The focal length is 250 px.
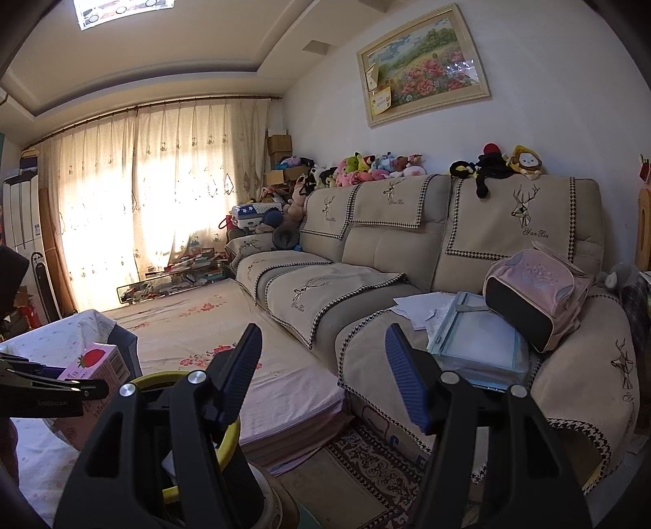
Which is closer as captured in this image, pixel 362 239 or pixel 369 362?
pixel 369 362

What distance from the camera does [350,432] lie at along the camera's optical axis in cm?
84.3

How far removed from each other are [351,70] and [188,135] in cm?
185.9

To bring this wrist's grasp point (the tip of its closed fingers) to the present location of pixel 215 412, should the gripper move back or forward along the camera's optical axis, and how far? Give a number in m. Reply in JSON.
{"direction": "back", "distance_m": 0.068}

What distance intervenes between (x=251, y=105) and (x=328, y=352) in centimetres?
293.0

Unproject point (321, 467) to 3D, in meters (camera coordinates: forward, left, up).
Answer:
(0.691, 0.006, -0.728)

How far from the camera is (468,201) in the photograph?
952 mm

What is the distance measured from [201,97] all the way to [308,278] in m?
2.585

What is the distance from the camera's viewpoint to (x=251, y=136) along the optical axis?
8.581 feet

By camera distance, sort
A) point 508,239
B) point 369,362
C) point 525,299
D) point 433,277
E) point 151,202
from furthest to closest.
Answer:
point 151,202 > point 433,277 > point 508,239 > point 369,362 > point 525,299

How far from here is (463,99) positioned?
3.266ft

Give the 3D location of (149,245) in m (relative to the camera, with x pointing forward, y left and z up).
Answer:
(2.281, 1.917, 0.233)

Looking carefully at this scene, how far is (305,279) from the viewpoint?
4.102 feet

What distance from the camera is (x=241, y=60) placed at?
1851 millimetres

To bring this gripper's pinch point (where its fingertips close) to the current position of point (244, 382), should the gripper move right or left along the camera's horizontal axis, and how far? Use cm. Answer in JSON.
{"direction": "left", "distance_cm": 3.1}

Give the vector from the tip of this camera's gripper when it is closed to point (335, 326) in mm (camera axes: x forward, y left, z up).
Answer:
(770, -44, -182)

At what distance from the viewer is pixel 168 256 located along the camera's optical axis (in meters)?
2.426

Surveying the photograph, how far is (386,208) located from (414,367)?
1.373 metres

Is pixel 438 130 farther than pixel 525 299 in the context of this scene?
Yes

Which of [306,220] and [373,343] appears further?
[306,220]

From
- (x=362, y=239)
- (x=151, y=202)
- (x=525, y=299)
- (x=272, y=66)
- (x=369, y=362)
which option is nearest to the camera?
(x=525, y=299)

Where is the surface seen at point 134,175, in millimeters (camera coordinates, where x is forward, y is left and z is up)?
(2020, 2044, 981)

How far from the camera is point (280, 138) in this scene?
2.670m

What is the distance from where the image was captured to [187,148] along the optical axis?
7.445ft

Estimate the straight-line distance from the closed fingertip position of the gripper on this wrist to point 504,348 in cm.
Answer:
55.1

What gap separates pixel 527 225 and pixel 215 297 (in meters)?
2.124

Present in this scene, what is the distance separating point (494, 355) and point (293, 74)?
2.979 meters
